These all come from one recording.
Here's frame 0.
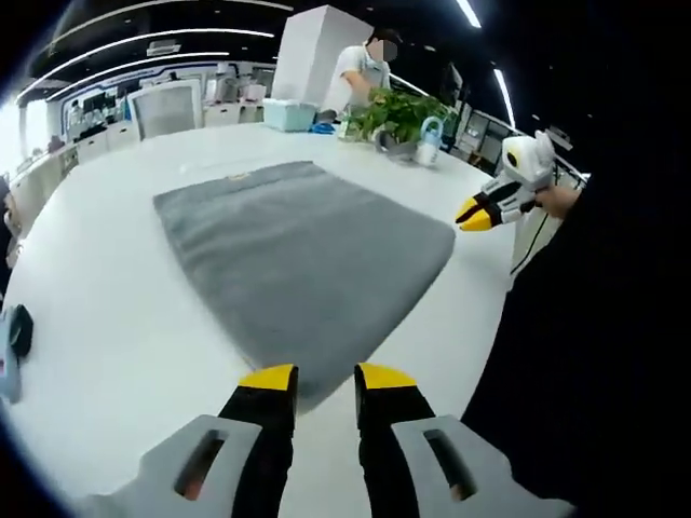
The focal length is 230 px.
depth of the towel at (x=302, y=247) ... 24.9 centimetres
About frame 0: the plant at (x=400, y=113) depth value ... 69.6 centimetres
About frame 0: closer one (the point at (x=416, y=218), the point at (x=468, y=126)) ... the point at (x=416, y=218)
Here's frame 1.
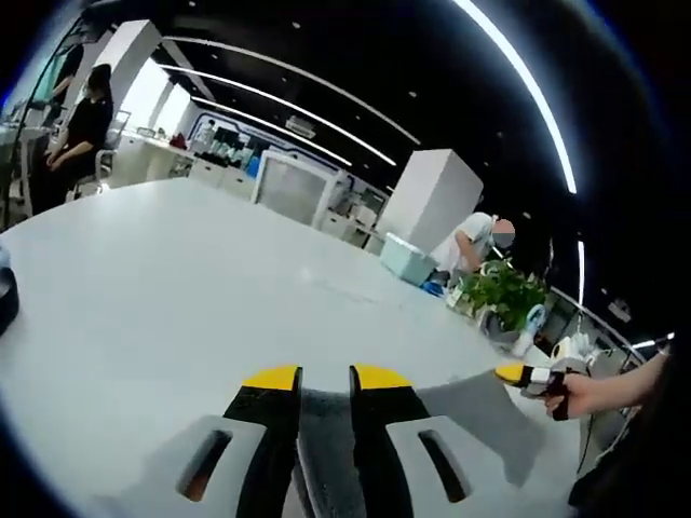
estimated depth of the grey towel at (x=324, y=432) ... 12.8 centimetres
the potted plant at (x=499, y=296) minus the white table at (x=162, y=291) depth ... 48.2 centimetres
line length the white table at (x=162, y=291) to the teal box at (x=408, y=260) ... 79.5 centimetres
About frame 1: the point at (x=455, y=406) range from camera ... 19.8 centimetres
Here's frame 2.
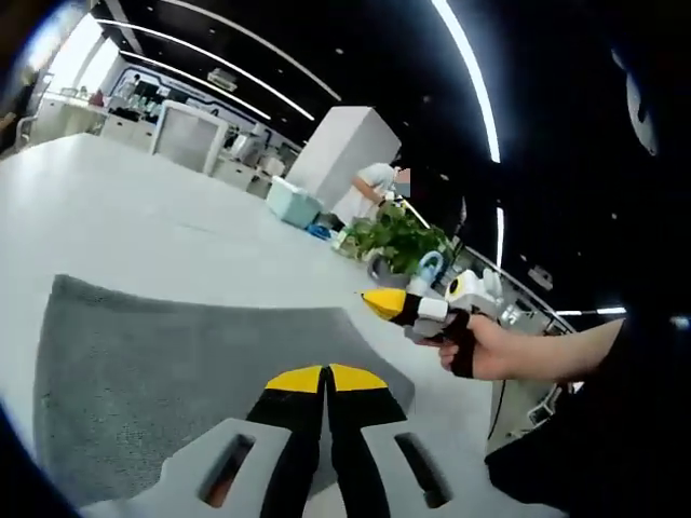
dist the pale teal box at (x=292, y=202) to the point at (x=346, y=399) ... 80.3 centimetres
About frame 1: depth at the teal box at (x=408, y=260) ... 83.3 centimetres
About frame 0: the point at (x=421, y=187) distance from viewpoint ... 54.2 centimetres
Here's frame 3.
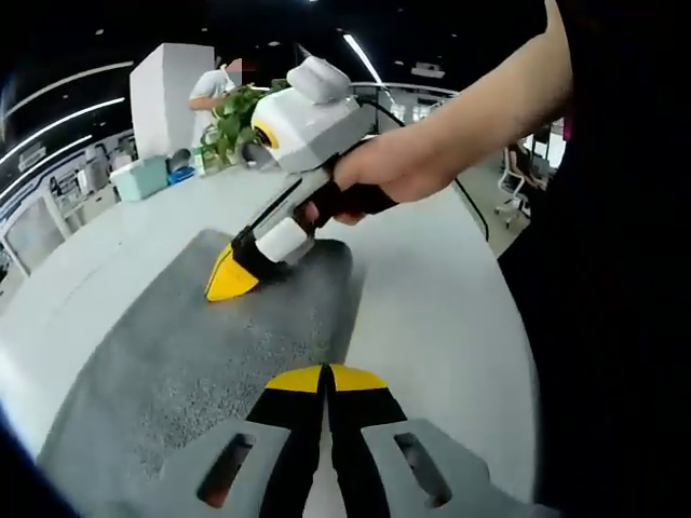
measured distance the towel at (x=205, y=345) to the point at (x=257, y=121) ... 16.3 centimetres
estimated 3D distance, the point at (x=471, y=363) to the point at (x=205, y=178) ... 75.1 centimetres
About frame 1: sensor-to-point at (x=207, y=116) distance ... 475.3 centimetres
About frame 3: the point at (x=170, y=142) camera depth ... 212.7 centimetres
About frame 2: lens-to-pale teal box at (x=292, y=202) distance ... 81.3 centimetres
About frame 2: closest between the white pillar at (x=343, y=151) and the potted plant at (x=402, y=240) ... the potted plant
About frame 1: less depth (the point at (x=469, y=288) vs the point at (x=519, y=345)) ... the point at (x=519, y=345)
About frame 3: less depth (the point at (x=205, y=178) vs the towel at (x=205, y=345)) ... the towel at (x=205, y=345)
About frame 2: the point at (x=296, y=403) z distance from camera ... 7.1 centimetres
